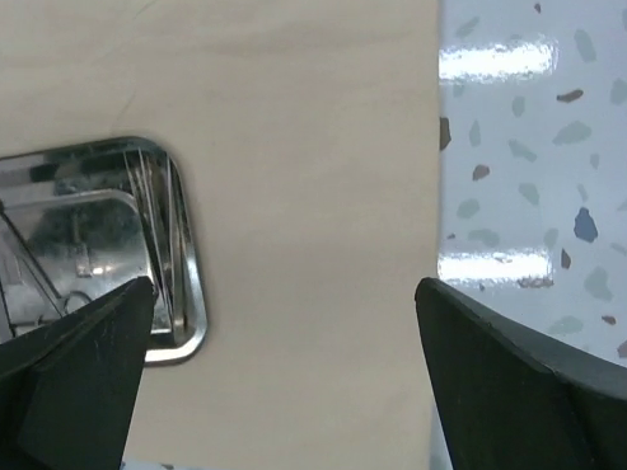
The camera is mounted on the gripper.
Operator: Depth reading at the surface at (492, 349)? Measure in centimeters. Just the number.
Robot: 9.6
Operator: The surface at (205, 450) nearer to the lens than the surface at (415, 126)?
Robot: No
Operator: Which sits further from the lens, the surface at (448, 234) or the surface at (612, 371)?
Robot: surface at (448, 234)
Operator: What distance separates the surface at (75, 241) from the camera? Measure in centimeters. Just the number.
Robot: 35.5
Operator: Tell me if the surface at (419, 8) is nearer to the camera than 65 centimeters.
Robot: Yes
Operator: I want to know how far the surface at (492, 349) is from the surface at (419, 8). Measure in centimeters. Just the number.
Robot: 25.5
